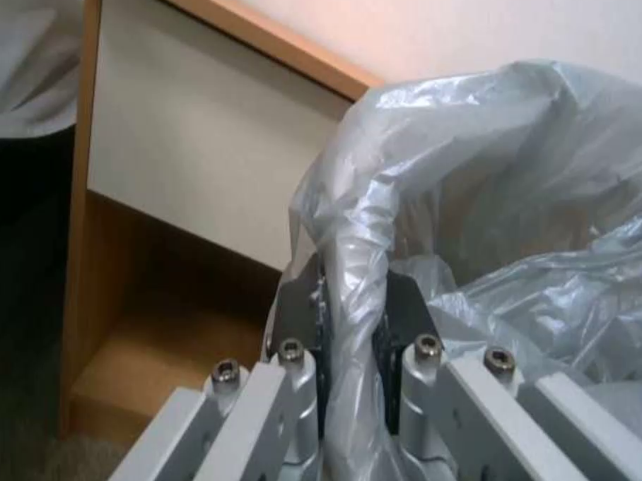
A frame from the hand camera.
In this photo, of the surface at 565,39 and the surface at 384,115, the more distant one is the surface at 565,39.
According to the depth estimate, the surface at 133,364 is 47.4 centimetres from the camera.
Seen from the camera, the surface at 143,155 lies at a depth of 32.8 centimetres.
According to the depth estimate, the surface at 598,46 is 49.2 centimetres from the camera.
